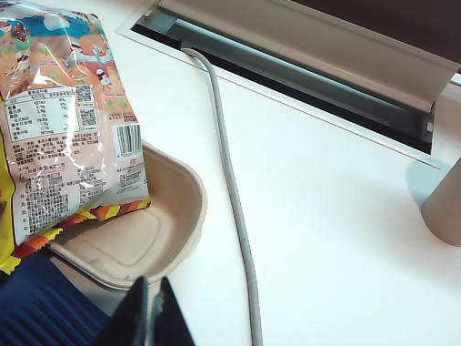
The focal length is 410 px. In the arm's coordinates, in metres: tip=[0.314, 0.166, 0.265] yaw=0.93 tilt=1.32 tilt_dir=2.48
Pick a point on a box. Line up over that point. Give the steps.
Box: pixel (175, 210)
Where the gripper would land: below the image
Error right in the image ≈ 0.012 m
Error up in the image ≈ 0.149 m
Image right, in the arm's axes = (cos(yaw), sin(yaw)) = (cos(0.93), sin(0.93)) = (0.598, 0.802)
Image up, in the arm's axes = (-sin(yaw), cos(yaw)) = (-0.802, 0.598)
Move = error right × image right + error up × image up = 0.012 × (0.598, 0.802) + 0.149 × (-0.802, 0.598) = (-0.112, 0.099) m
New position = tip + move = (0.314, 0.166) + (-0.112, 0.099) = (0.202, 0.265) m
Distance to move = √((-0.112)² + 0.099²) = 0.149 m
Lined up to begin with (within 0.02 m)? 0.149 ≥ 0.02, so no
